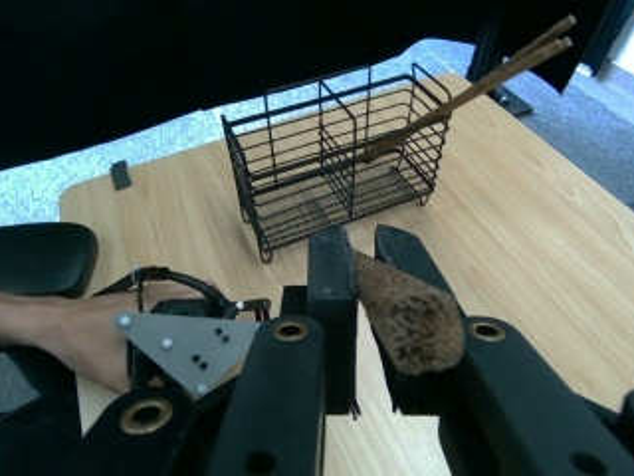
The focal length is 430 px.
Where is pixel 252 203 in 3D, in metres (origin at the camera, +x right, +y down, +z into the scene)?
(-0.058, -0.031, 0.389)

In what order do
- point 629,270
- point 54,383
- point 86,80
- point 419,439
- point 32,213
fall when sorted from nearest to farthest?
point 419,439 → point 629,270 → point 54,383 → point 86,80 → point 32,213

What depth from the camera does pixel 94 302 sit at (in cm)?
33.6

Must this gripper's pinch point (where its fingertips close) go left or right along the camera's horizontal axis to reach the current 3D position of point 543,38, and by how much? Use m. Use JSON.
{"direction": "right", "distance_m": 0.162}

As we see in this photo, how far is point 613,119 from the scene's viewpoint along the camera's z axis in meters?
1.583

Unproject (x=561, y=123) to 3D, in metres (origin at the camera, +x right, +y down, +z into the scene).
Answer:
(0.908, -0.423, 1.576)

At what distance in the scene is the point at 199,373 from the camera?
10.32 inches

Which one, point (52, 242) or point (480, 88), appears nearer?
point (480, 88)

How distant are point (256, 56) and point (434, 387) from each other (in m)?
1.385

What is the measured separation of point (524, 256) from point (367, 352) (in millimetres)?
199

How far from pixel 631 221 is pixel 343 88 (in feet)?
4.637

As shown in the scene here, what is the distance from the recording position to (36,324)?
33.1 cm

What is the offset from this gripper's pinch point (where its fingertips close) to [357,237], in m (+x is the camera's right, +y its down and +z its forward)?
(0.035, -0.007, 0.362)

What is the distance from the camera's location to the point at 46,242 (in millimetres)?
451

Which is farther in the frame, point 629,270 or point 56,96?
point 56,96

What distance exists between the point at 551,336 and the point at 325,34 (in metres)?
1.223

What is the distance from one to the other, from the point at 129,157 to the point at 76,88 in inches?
15.30

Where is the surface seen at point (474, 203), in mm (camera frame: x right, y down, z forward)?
(183, -40, 497)

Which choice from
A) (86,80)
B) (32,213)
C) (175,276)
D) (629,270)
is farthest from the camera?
(32,213)

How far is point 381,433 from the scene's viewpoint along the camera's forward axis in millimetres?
345

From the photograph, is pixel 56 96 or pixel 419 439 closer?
pixel 419 439

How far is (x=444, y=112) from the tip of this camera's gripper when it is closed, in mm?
313

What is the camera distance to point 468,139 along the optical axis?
56.8cm

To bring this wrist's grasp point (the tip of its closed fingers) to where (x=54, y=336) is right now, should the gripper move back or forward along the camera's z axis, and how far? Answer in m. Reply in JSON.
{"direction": "forward", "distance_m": 0.213}

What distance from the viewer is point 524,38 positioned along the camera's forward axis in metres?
1.383

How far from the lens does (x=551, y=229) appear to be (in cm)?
46.8

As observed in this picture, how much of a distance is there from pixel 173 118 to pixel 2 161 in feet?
1.649
